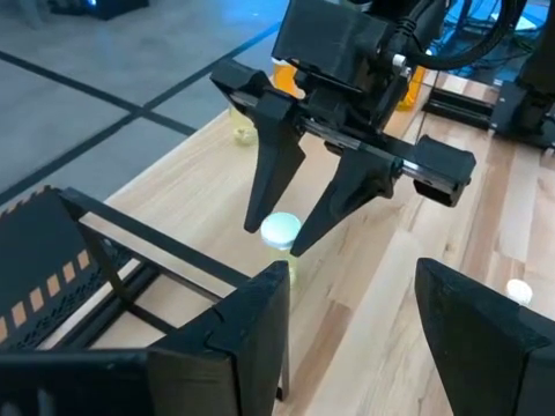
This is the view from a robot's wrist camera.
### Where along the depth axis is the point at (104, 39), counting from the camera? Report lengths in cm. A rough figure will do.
approx. 291 cm

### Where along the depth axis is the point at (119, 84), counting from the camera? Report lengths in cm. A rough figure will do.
approx. 248 cm

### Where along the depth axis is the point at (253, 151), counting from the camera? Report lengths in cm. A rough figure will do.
approx. 40 cm

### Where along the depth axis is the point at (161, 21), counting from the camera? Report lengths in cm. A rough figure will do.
approx. 315 cm

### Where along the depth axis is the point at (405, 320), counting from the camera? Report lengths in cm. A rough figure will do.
approx. 42 cm

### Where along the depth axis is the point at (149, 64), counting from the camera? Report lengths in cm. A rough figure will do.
approx. 266 cm

